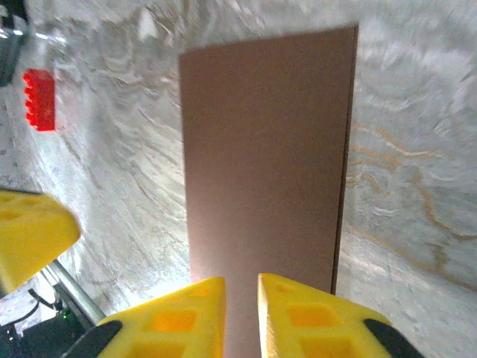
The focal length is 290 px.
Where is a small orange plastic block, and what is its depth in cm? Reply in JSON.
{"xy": [39, 89], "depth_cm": 31.9}
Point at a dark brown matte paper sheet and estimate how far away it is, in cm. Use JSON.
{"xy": [267, 102], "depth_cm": 12.5}
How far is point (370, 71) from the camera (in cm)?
9.6
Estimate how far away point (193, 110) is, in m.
0.164
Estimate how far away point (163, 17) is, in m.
0.167
